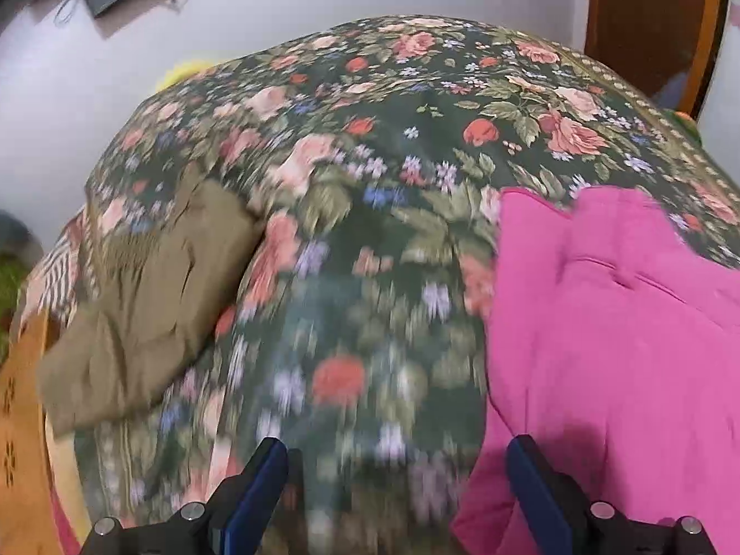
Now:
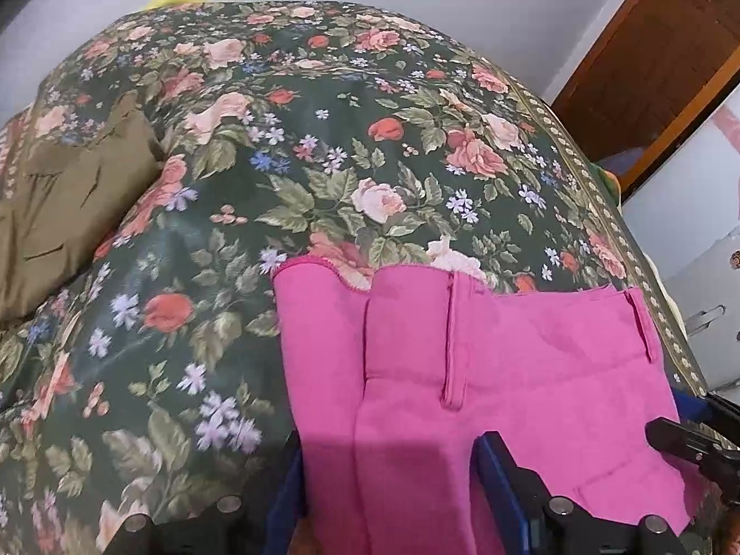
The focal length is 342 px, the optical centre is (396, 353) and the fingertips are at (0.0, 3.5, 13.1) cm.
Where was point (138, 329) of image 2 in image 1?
[310, 404]
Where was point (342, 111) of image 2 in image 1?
[428, 124]
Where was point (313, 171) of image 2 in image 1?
[431, 193]
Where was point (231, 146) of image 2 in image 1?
[339, 189]
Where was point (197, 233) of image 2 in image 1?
[340, 288]
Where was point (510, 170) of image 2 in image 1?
[607, 141]
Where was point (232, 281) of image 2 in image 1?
[401, 331]
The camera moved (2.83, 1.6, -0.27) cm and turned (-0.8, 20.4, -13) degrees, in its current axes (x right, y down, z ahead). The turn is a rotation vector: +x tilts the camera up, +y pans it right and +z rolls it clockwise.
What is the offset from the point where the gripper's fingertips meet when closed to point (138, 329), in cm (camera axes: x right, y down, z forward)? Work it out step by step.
In image 1: (310, 404)
Lens distortion: too large to triangulate
Depth by eye ≈ 11.4 cm
Right of the camera ≈ -11.0 cm
Down from the camera ≈ -1.0 cm
Offset = (right, down, depth) − fingertips = (-11.0, -1.0, 11.4) − (0.0, 3.5, 13.1) = (-11.0, -4.5, -1.7) cm
Between the fingers? no
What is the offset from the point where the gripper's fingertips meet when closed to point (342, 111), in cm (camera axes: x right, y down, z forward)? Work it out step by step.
In image 1: (428, 124)
Lens distortion: too large to triangulate
Depth by eye ≈ 20.8 cm
Right of the camera ≈ -4.1 cm
Down from the camera ≈ -18.3 cm
Offset = (right, down, depth) − fingertips = (-4.1, -18.3, 20.8) − (0.0, 3.5, 13.1) = (-4.1, -21.8, 7.7) cm
Between the fingers? no
